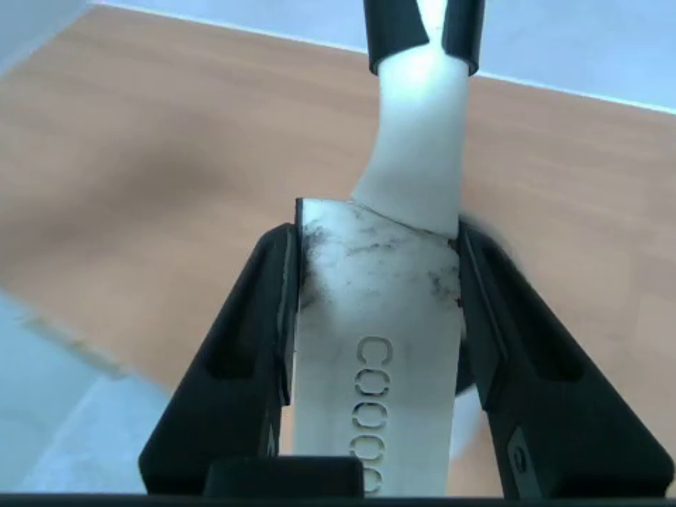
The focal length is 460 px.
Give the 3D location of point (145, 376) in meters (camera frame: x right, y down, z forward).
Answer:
(-0.204, 0.131, 0.491)

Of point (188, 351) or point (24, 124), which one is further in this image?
point (24, 124)

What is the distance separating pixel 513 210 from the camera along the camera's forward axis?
1.773 feet

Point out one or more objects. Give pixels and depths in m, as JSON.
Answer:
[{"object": "knife", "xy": [380, 352], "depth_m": 0.138}]

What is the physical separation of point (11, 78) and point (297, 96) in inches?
23.05

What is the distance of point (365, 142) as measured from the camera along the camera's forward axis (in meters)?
0.64

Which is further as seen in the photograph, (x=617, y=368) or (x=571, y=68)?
(x=571, y=68)

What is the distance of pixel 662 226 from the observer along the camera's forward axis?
504 mm

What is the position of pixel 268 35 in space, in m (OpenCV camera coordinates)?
(-0.127, -0.399, 0.840)

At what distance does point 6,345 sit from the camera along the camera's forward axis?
1.04 meters

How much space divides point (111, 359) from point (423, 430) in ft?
1.52

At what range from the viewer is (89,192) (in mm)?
675

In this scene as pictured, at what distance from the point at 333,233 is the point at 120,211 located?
585 mm

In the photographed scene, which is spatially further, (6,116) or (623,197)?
(6,116)

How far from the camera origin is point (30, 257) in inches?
24.41

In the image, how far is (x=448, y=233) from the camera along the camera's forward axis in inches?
5.55

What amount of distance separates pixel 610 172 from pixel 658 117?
0.12m

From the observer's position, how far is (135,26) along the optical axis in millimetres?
947
